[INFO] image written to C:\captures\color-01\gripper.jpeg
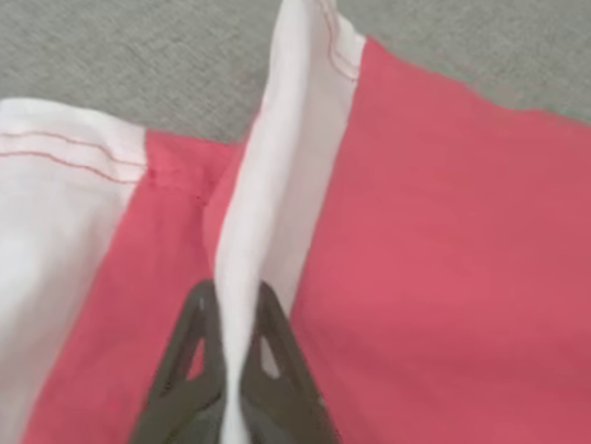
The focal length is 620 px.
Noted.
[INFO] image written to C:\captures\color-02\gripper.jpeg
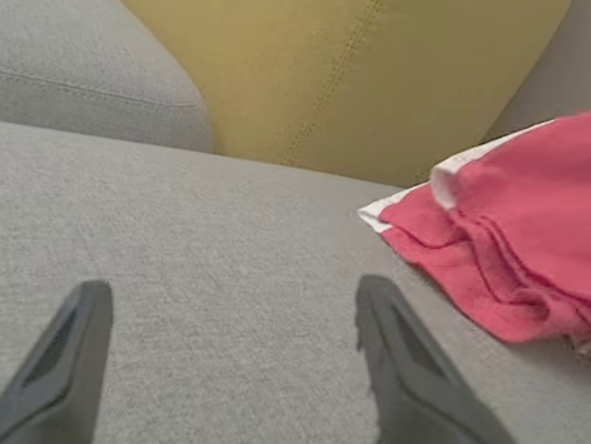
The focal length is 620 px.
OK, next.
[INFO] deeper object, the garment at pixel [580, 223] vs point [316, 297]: the garment at pixel [580, 223]
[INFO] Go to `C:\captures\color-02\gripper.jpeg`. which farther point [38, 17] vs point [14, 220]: point [38, 17]
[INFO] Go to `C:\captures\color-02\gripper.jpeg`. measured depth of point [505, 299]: 33.2 cm
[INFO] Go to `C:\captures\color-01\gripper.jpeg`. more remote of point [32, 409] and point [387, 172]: point [387, 172]
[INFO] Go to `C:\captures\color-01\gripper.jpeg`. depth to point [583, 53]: 18.9 cm
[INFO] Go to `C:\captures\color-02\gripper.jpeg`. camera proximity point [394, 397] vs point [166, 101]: point [394, 397]
